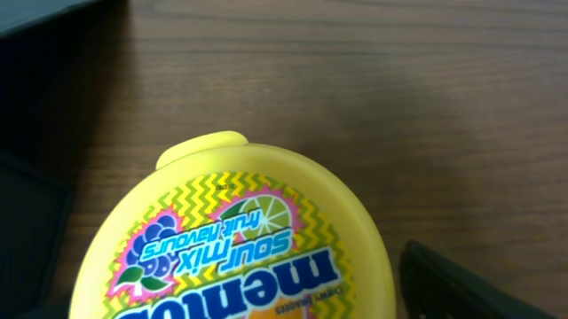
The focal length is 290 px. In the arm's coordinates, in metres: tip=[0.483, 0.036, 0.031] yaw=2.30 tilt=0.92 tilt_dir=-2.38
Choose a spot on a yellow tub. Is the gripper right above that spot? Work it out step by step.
Yellow tub: at (240, 238)
Spot straight below the gripper: (280, 263)
Gap right in the picture ≈ -0.009 m
Gap up in the picture ≈ 0.002 m
Picture right, in the arm's axes = (cos(yaw), sin(yaw)) = (cos(2.30), sin(2.30)) = (-0.666, 0.746)
Picture up, in the arm's axes = (-sin(yaw), cos(yaw)) = (-0.746, -0.666)
Move = gap right × picture right + gap up × picture up = -0.009 × (-0.666, 0.746) + 0.002 × (-0.746, -0.666) = (0.005, -0.008) m
Goal = tip + move = (0.483, 0.036) + (0.005, -0.008) = (0.488, 0.028) m
Distance to move = √(0.005² + (-0.008)²) = 0.009 m
Lined up (within 0.02 m)? 0.009 < 0.02, so yes
